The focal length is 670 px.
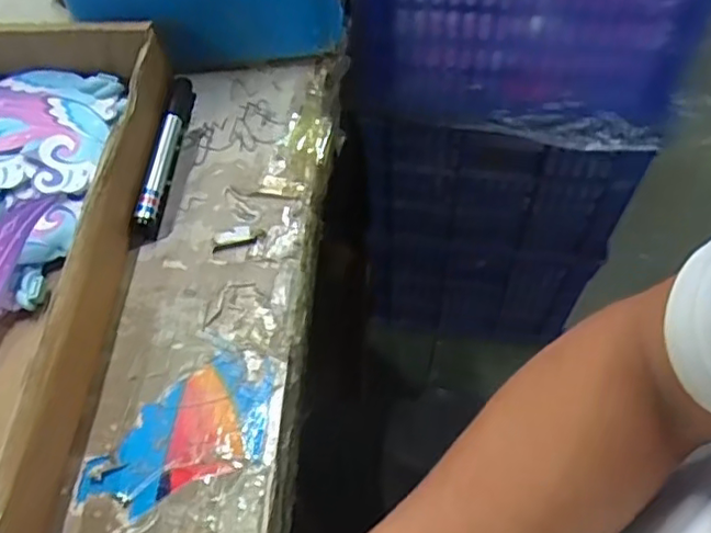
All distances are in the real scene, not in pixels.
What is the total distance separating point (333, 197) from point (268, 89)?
1.318ft

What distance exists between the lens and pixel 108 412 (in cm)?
38.7

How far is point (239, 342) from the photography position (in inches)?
15.81

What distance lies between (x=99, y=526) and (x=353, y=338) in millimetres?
759

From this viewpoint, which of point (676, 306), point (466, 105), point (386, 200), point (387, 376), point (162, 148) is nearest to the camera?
point (676, 306)

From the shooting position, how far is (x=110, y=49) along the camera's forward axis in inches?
19.05

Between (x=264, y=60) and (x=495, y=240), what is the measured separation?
495mm

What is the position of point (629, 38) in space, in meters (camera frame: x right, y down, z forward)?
(0.243, -0.202, 0.599)

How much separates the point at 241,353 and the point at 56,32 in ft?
0.902

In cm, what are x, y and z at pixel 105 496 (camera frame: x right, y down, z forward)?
(-13.4, 12.3, 36.1)

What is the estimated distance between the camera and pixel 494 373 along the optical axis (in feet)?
3.680

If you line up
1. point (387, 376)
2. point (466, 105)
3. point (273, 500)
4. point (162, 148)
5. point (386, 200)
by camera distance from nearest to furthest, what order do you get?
1. point (273, 500)
2. point (162, 148)
3. point (466, 105)
4. point (386, 200)
5. point (387, 376)

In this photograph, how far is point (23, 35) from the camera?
486 mm

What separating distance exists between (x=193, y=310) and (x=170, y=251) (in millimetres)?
50

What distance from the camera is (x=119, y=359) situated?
40.4 centimetres

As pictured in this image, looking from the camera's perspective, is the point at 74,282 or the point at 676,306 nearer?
the point at 676,306

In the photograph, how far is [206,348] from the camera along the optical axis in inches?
15.84

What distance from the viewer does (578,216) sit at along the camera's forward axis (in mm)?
879

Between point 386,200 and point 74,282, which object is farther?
point 386,200

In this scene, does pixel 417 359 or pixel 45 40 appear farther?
pixel 417 359

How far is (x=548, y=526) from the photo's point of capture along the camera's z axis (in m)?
0.280

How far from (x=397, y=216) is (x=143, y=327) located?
55.2cm

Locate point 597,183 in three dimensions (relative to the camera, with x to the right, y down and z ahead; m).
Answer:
(0.296, -0.101, 0.824)
